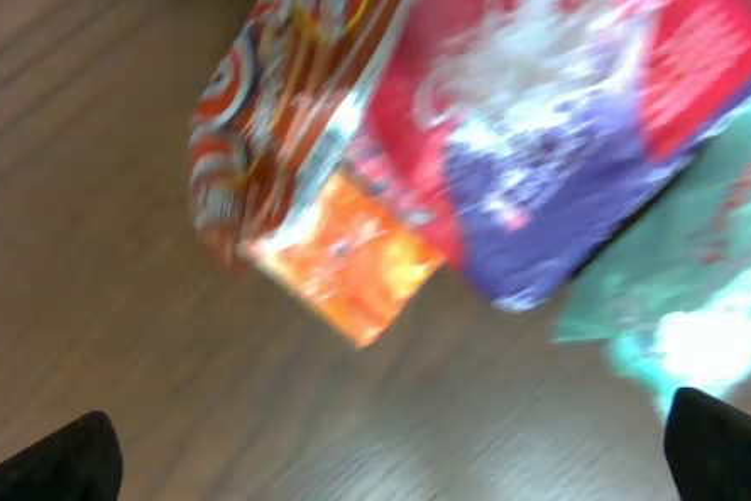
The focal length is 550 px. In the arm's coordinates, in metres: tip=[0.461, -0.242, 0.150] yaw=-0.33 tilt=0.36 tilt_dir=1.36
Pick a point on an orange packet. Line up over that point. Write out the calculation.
Orange packet: at (357, 264)
Going straight down, the gripper lands at: (393, 311)
Error right in the picture: about -0.014 m
Error up in the picture: about 0.019 m
Picture right, in the arm's axes = (cos(yaw), sin(yaw)) = (cos(-0.33), sin(-0.33)) = (0.946, -0.324)
Picture up, in the arm's axes = (-sin(yaw), cos(yaw)) = (0.324, 0.946)
Move = error right * picture right + error up * picture up = -0.014 * (0.946, -0.324) + 0.019 * (0.324, 0.946) = (-0.007, 0.023) m
New position = tip + move = (0.461, -0.242) + (-0.007, 0.023) = (0.454, -0.219) m
Length of the move = sqrt((-0.007)^2 + 0.023^2) = 0.024 m
Lined up to begin with (within 0.02 m)? 0.024 >= 0.02, so no
